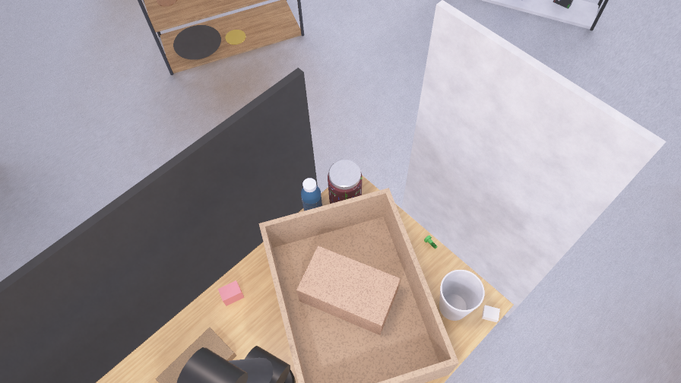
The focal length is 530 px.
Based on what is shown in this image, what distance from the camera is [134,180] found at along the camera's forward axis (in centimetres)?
221.7

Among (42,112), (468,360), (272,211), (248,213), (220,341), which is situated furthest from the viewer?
(42,112)

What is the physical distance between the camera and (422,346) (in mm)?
1126

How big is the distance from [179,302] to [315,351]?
1.917ft

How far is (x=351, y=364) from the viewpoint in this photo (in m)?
1.110

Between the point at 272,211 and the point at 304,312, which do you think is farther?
the point at 272,211

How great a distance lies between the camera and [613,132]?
1.005 meters

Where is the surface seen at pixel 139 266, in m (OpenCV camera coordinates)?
(-0.483, 0.180, 1.264)

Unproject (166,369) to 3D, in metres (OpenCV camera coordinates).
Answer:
(-0.361, 0.368, 1.087)

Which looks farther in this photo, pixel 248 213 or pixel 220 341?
pixel 248 213

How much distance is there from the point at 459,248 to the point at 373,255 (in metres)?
0.684

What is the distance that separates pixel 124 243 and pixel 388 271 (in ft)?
1.953

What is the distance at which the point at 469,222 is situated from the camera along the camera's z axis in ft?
5.427

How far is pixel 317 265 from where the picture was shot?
3.726 feet

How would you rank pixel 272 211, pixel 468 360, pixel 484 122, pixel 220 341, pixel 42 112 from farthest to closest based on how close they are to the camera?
pixel 42 112, pixel 468 360, pixel 272 211, pixel 484 122, pixel 220 341

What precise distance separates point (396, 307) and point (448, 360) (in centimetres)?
20.0

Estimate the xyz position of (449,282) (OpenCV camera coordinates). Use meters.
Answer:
(0.233, 0.194, 1.125)

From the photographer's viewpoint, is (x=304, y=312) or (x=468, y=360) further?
(x=468, y=360)

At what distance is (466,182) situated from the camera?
151.8 centimetres

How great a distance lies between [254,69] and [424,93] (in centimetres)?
132.4

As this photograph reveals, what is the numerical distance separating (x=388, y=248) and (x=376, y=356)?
0.248m

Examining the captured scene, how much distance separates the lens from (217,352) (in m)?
1.102

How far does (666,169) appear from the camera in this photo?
2.185m
